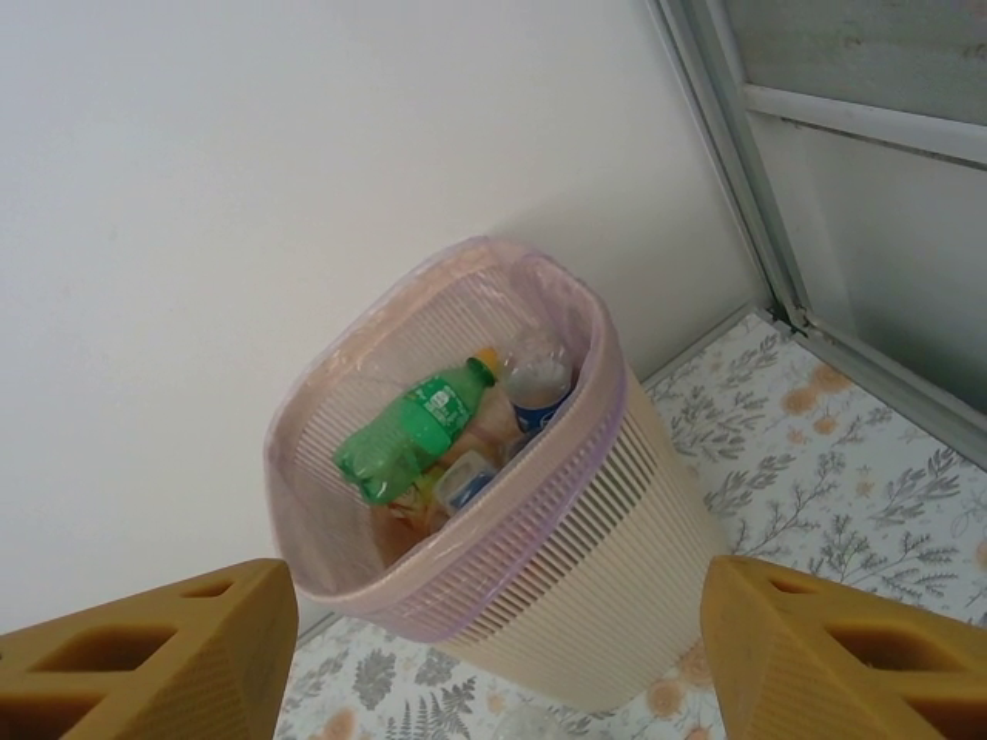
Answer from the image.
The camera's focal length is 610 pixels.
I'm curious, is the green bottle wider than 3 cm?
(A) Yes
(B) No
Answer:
(A)
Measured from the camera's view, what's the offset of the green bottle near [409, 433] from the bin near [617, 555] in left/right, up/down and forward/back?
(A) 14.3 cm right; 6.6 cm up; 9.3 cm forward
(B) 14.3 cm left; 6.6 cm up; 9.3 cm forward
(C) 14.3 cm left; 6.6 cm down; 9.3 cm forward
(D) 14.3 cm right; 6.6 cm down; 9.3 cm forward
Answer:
(B)
